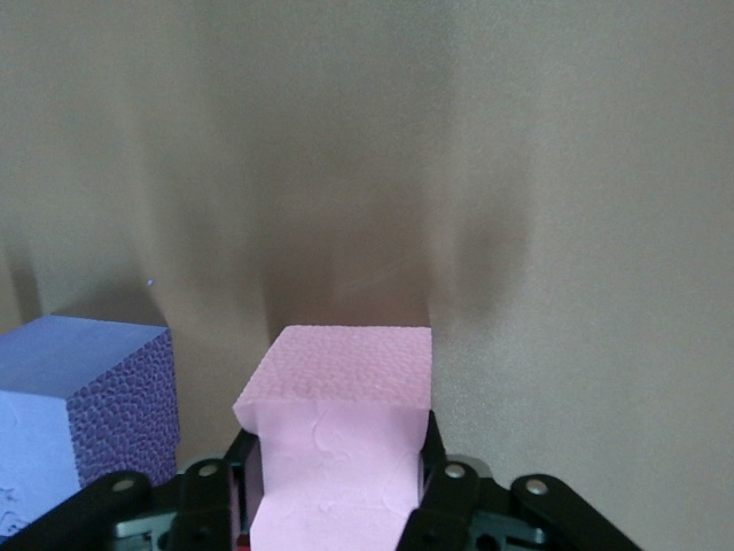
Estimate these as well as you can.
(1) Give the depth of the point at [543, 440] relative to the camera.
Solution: 18.4 centimetres
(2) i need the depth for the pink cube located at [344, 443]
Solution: 13.0 centimetres
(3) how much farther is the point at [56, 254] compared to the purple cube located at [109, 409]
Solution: 3.1 centimetres
